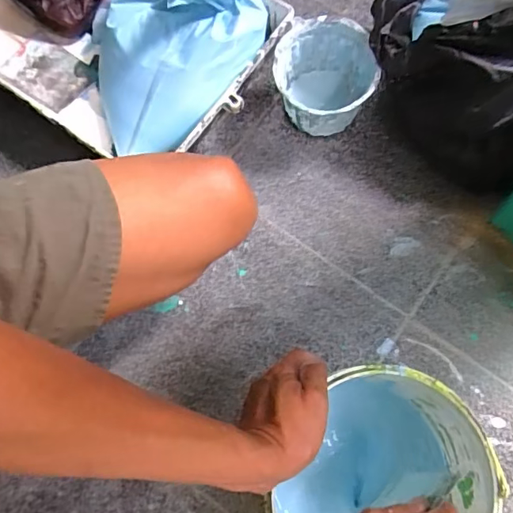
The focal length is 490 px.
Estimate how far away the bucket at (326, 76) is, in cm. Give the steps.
Opposite edges: (324, 16), (324, 137)
Real span ≈ 15.1 cm
Apparent span = 137 - 16 = 121 px
Distance = focal length * real span / apparent span = 490 * 15.1 / 121 = 61.1 cm
